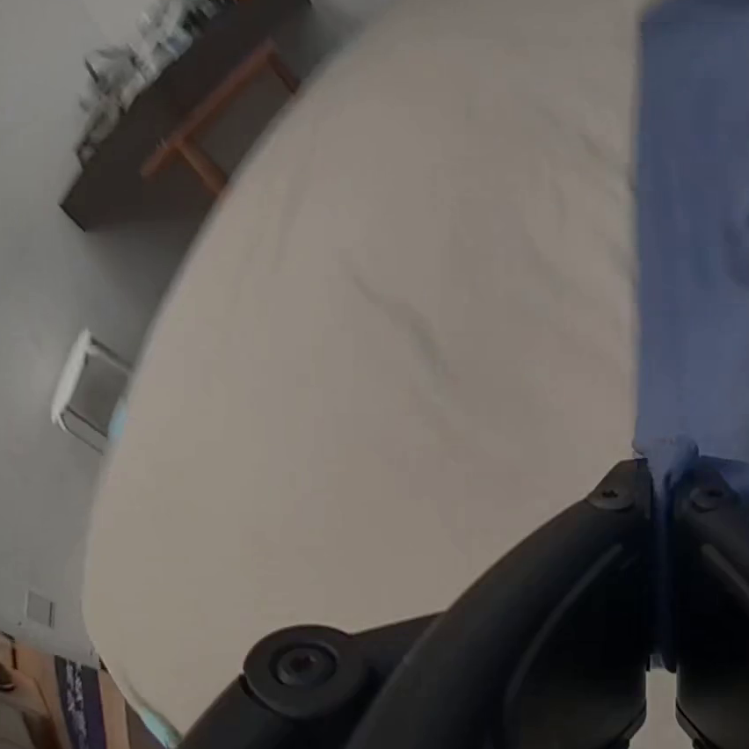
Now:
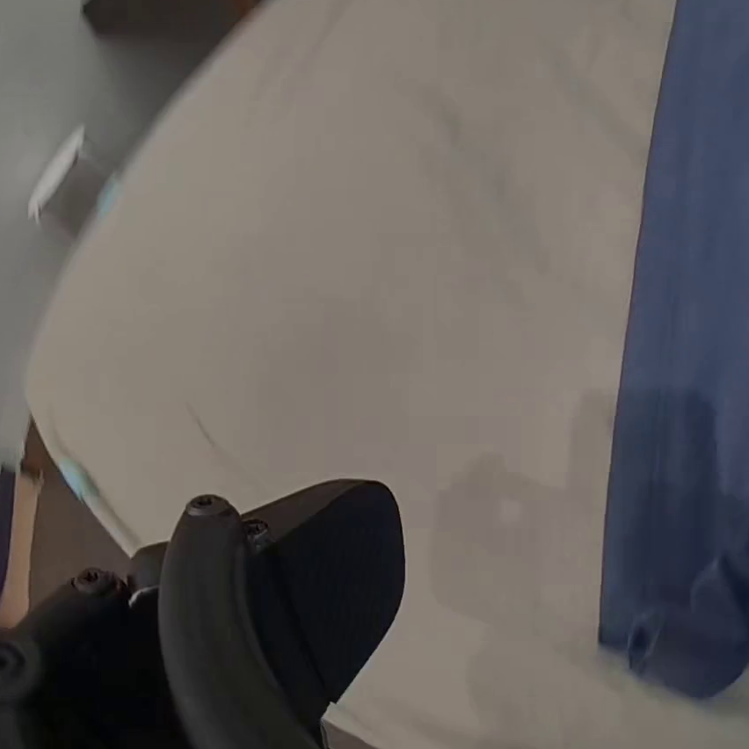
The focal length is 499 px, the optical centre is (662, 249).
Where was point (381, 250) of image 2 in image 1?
[387, 501]
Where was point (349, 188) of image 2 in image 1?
[340, 424]
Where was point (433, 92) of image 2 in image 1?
[401, 296]
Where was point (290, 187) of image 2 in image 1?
[284, 422]
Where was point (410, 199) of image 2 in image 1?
[402, 437]
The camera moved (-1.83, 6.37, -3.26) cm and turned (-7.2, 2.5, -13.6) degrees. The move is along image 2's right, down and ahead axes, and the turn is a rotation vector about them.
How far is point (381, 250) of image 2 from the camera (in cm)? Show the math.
Match in image 1: (387, 501)
Lens distortion: too large to triangulate
Depth by eye ≈ 24.6 cm
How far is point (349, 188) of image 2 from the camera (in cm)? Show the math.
Match in image 1: (340, 424)
Lens distortion: too large to triangulate
Depth by eye ≈ 27.9 cm
